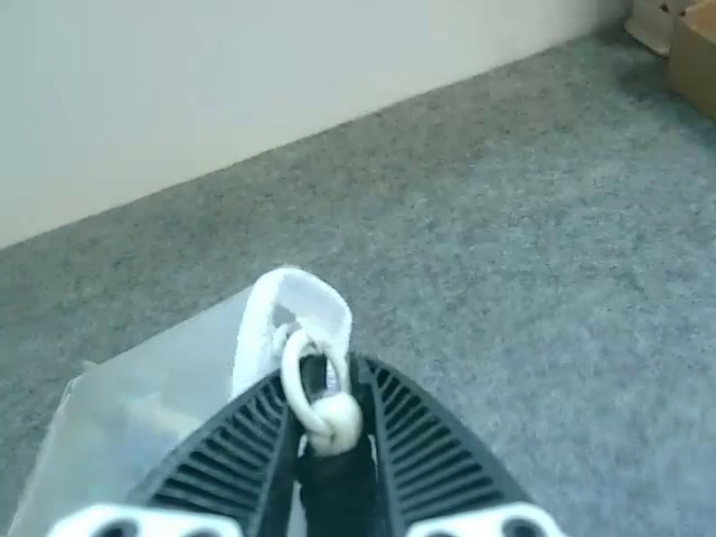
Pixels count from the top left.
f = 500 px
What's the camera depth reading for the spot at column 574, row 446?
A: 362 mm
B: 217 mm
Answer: B
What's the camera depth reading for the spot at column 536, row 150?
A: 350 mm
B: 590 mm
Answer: A
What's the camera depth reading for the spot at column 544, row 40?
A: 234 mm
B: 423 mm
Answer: B
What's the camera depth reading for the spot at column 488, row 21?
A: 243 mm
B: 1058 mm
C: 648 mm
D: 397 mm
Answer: D
